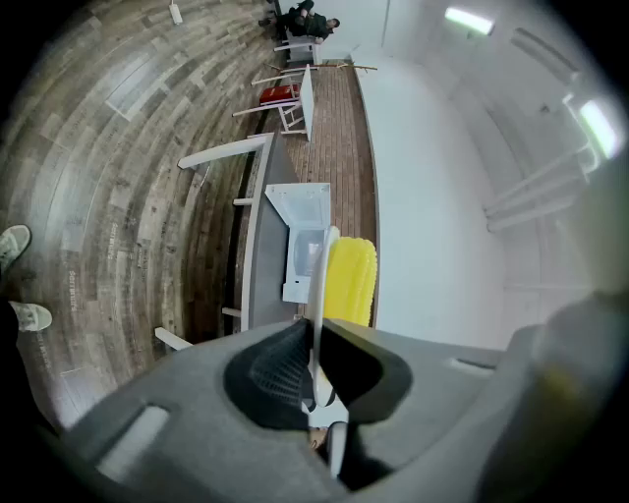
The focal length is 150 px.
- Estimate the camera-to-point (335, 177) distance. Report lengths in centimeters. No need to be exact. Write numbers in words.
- one hundred thirty-nine centimetres
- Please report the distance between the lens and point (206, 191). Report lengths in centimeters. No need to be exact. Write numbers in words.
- one hundred two centimetres
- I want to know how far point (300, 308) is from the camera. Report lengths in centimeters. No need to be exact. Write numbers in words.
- one hundred twenty-seven centimetres
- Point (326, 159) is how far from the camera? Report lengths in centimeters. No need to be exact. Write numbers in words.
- one hundred forty-three centimetres
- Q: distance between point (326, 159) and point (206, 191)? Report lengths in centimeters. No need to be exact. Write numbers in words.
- one hundred nineteen centimetres
